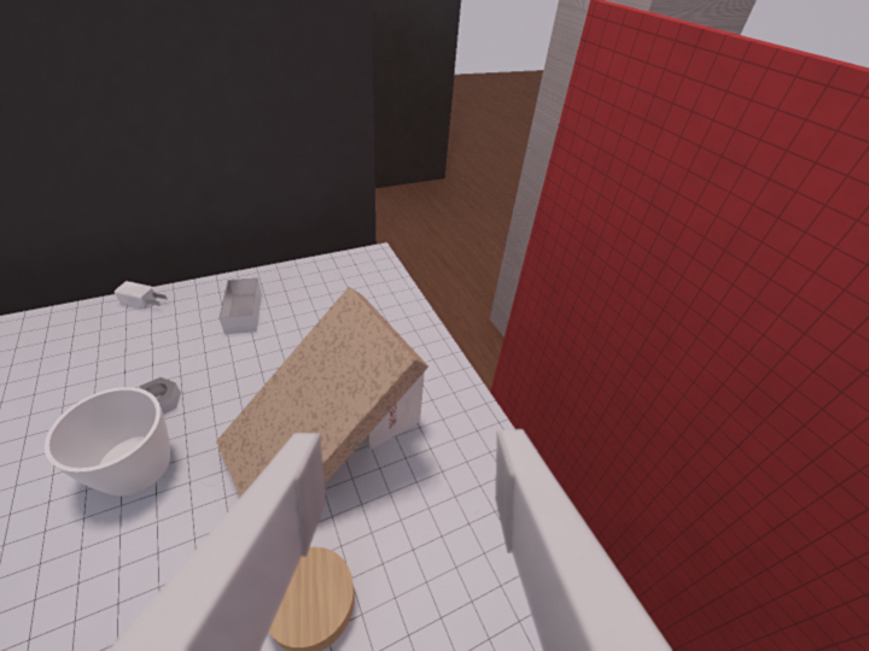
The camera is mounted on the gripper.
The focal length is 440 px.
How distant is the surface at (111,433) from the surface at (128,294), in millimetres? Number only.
202

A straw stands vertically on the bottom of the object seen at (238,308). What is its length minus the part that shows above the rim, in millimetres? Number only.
24

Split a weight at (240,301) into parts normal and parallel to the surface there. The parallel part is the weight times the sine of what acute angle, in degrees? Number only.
0

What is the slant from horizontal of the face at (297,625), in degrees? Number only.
0

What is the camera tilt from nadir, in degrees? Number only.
47

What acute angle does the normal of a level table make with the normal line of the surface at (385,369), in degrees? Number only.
40

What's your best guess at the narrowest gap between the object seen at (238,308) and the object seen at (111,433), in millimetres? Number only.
133

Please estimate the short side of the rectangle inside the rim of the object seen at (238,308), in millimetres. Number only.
32

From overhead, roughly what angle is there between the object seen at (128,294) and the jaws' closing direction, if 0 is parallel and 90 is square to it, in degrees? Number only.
13

